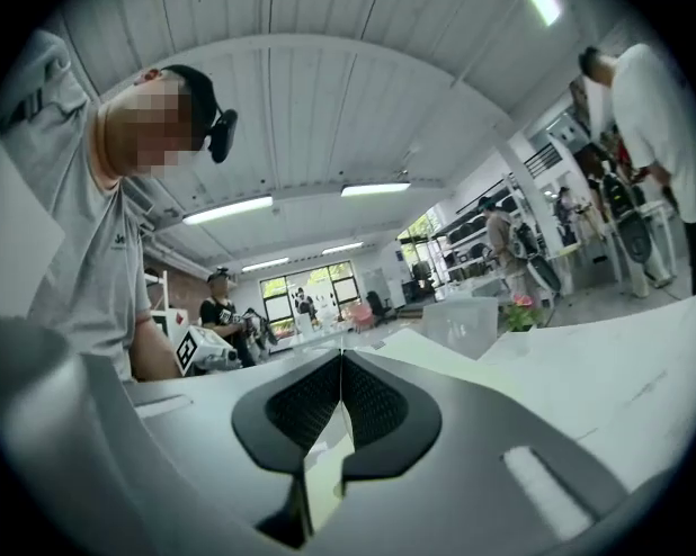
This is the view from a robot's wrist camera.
**Which is the far one, the spot at 299,163 or the spot at 402,213?**
The spot at 402,213.

**distance from camera to the spot at 274,140?**
~1.45 m.

**Roughly how far is the spot at 415,177 from the spot at 402,213 in the actual scene?**
~1.46 m.

